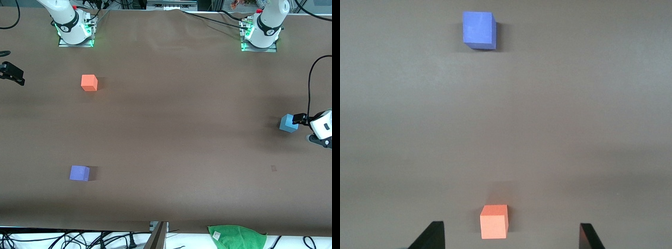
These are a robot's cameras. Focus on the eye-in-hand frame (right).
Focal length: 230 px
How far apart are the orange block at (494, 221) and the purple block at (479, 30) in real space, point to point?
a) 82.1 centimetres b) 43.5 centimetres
b
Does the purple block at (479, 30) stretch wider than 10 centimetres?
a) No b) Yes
a
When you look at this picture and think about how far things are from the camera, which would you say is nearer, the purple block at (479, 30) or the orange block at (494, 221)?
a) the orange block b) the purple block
b
